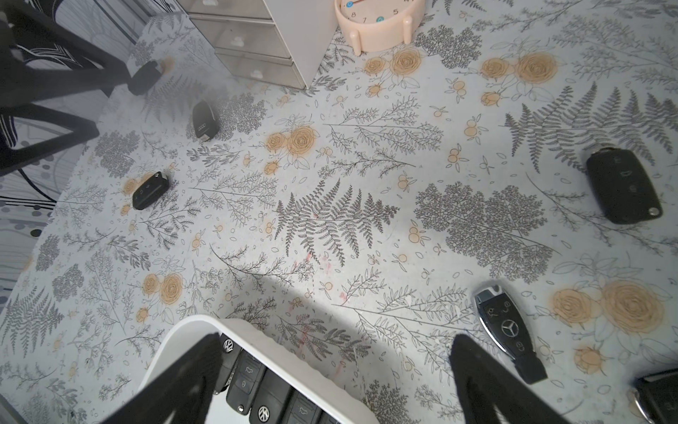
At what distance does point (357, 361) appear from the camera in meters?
0.245

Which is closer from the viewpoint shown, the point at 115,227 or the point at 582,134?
the point at 582,134

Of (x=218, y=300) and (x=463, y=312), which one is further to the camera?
(x=218, y=300)

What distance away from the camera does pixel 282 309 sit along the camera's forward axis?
28.2cm

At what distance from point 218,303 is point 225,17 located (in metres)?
0.334

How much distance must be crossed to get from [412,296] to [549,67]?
285 mm

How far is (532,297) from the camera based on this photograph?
21.8 cm

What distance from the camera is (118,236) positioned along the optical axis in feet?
1.277

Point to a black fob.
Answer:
(624, 185)

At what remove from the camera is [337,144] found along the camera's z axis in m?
0.318

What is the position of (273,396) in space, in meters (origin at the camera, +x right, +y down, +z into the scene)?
(-0.063, 0.175, 0.242)

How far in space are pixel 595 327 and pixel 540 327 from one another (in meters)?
0.039

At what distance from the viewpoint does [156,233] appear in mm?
368

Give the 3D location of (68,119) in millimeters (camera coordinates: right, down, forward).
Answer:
(-258, -83, 229)

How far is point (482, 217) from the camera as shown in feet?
0.809

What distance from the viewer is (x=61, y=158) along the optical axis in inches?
19.51

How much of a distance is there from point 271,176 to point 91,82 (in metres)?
0.190

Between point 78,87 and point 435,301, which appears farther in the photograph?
point 435,301
